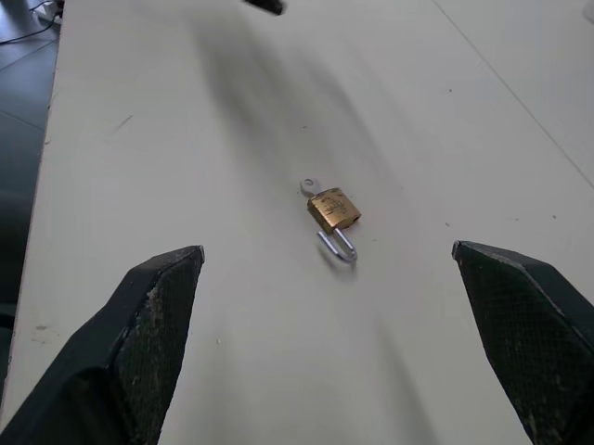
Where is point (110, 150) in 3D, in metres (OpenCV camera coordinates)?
(-0.110, -0.044, 0.221)

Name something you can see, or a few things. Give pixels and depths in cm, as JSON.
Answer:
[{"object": "key", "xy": [309, 186], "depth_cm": 23.3}, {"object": "padlock", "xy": [333, 209], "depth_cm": 22.0}]

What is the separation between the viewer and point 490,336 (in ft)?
0.279

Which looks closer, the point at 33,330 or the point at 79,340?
the point at 79,340

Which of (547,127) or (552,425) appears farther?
(547,127)

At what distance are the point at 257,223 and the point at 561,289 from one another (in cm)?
15.9

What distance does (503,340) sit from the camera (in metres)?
0.079

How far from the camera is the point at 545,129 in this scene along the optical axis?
321 millimetres

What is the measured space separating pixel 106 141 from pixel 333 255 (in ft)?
0.510

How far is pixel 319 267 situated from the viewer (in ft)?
0.662

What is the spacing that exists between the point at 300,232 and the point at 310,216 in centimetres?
1.4

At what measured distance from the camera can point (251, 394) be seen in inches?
5.69

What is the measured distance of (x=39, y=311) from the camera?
0.548 feet

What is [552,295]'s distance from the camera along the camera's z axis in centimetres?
6.7

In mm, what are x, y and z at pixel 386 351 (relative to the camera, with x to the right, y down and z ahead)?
(47, 64, 181)

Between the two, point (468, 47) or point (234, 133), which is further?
point (468, 47)

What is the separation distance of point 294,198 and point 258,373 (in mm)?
107

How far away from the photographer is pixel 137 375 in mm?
63
